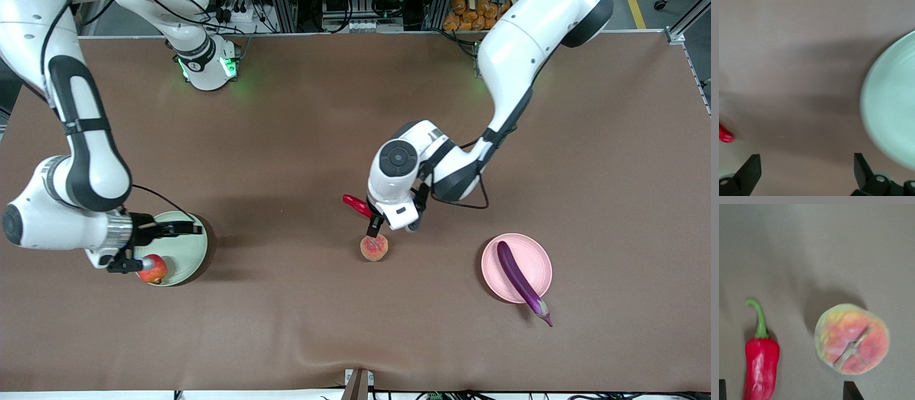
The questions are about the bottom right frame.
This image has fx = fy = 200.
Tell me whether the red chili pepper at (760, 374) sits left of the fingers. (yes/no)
Yes
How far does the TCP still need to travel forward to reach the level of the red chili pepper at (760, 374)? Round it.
0.06 meters in the pointing direction.
